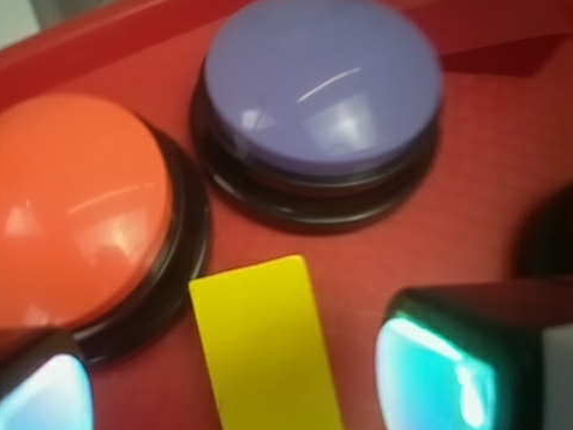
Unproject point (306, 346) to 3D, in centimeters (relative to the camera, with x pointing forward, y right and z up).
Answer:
(9.7, 0.5, -3.2)

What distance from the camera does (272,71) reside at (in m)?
0.115

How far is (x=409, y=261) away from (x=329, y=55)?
2.65 inches

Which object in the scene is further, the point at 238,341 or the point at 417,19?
the point at 417,19

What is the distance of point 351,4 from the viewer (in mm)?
126

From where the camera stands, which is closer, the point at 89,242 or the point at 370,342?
the point at 89,242

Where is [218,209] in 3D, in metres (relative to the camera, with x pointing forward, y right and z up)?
(0.131, -0.022, 0.002)

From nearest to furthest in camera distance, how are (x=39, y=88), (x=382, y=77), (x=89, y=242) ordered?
1. (x=89, y=242)
2. (x=382, y=77)
3. (x=39, y=88)

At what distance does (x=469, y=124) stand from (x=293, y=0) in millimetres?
79

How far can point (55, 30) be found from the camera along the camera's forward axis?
5.68 inches

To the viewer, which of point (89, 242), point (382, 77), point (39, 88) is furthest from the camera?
point (39, 88)

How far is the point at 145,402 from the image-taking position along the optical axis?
105mm

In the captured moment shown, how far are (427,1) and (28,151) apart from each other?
0.172 m

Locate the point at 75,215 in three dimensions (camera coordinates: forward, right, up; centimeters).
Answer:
(9.3, -5.2, 0.0)

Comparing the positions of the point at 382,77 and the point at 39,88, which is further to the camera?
the point at 39,88

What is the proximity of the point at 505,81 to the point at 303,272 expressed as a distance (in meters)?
0.124

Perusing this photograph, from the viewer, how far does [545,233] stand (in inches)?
4.75

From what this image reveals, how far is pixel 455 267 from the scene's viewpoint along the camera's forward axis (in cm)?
12.9

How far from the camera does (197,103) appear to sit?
13.0cm

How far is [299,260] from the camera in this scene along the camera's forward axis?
0.332ft

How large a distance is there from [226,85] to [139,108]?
51 millimetres

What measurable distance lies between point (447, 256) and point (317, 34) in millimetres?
80

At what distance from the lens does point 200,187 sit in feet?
0.394
